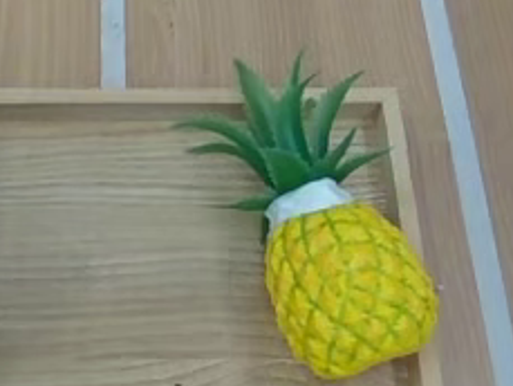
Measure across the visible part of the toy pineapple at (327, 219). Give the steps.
True size: about 12.5 cm
Opposite edges: (251, 70), (397, 355)
Size in the image = sqrt((397 - 251)^2 + (355 - 70)^2) = 320 px
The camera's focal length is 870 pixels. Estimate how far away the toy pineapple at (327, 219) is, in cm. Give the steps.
Distance from the camera = focal length * true size / size in the image = 870 * 12.5 / 320 = 34.0 cm
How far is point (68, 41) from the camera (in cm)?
43.7
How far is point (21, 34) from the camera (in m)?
0.44
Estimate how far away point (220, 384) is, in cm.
35.6
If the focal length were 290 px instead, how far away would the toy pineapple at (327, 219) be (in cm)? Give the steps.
Distance from the camera = focal length * true size / size in the image = 290 * 12.5 / 320 = 11.3 cm
